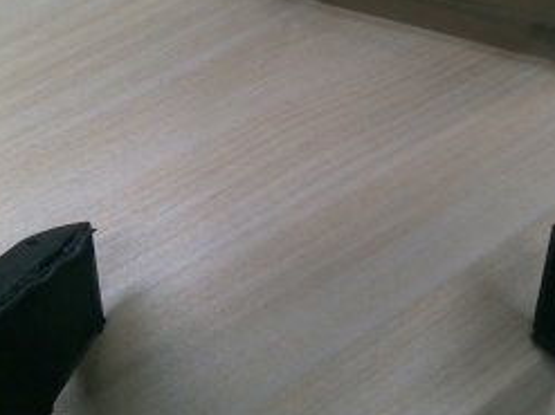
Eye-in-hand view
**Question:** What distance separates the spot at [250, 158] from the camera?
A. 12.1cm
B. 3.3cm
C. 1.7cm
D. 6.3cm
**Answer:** A

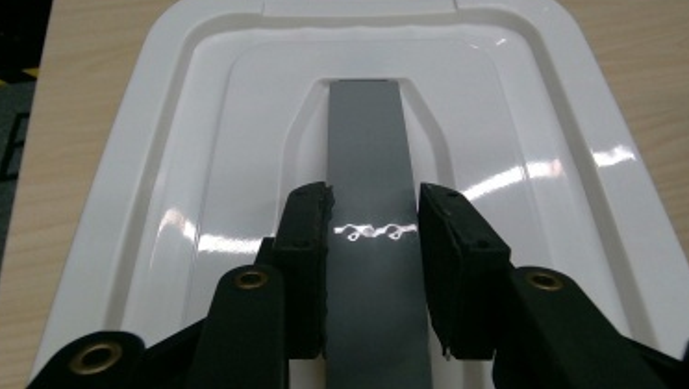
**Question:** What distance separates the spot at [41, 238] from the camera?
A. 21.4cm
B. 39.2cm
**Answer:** A

